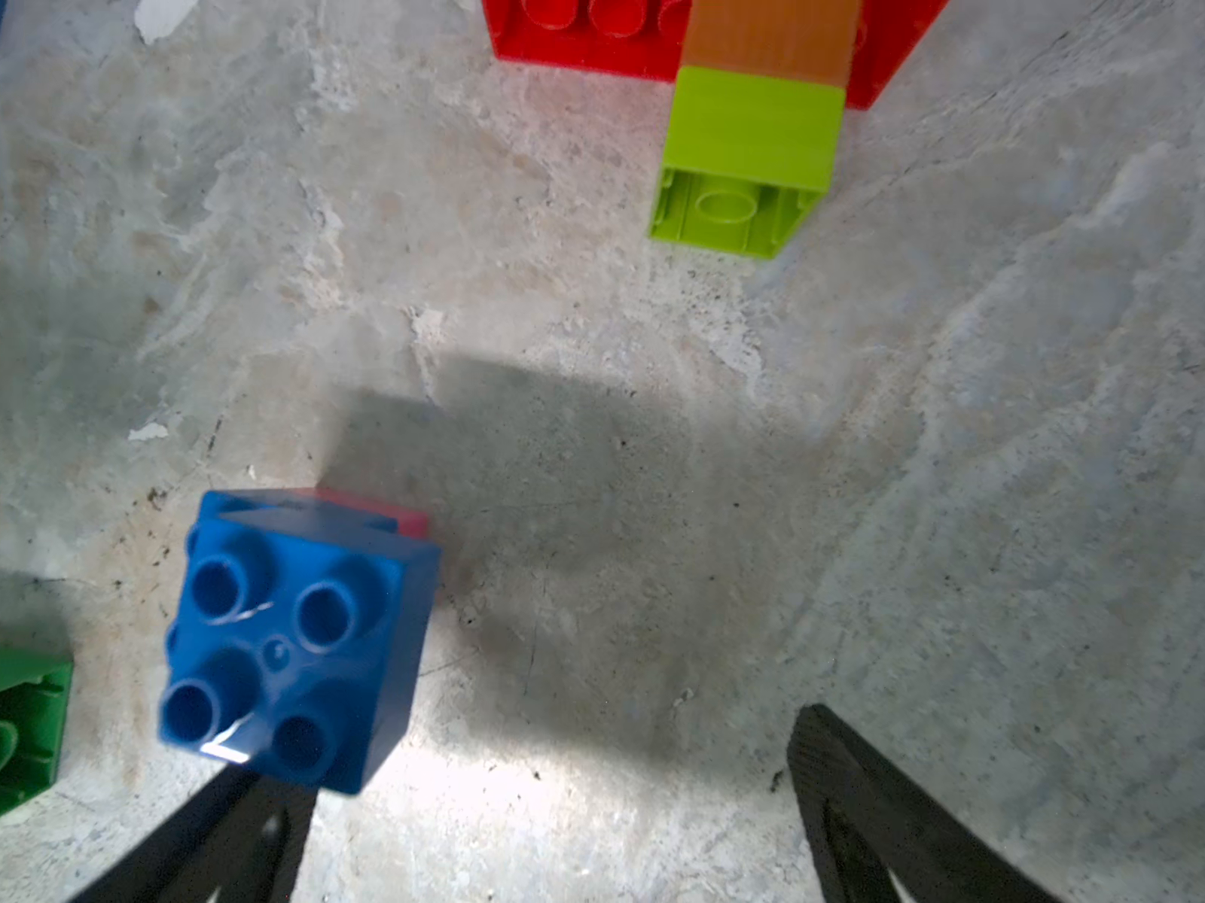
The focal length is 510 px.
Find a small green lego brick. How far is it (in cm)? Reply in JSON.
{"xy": [749, 155], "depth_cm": 10.0}
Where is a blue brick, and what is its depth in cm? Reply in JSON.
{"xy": [297, 631], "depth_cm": 7.4}
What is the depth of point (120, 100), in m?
0.146
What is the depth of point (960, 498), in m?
0.123
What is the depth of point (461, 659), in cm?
12.9
